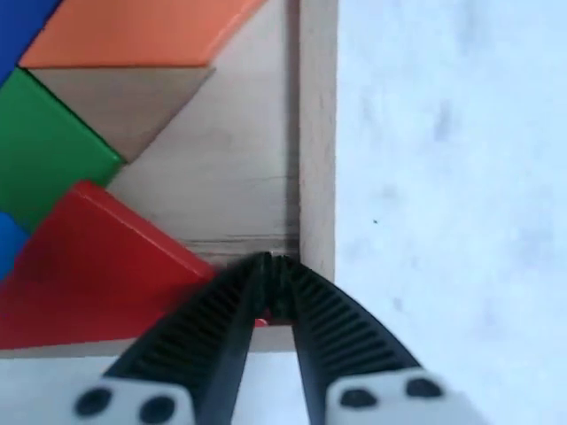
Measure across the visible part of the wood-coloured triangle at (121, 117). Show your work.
Physical size ≈ 2.5 cm
Endpoints: (121, 67), (122, 157)
Size in pixels = √((122 - 121)² + (157 - 67)²) = 90 px
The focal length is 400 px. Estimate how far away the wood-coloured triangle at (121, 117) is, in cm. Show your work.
Depth = focal length × physical size / size in pixels = 400 × 2.5 / 90 = 11.1 cm
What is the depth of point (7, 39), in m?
0.107
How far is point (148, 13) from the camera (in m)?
0.105
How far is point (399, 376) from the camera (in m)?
0.080
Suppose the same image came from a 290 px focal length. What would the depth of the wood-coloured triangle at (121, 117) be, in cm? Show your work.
Depth = focal length × physical size / size in pixels = 290 × 2.5 / 90 = 8.1 cm
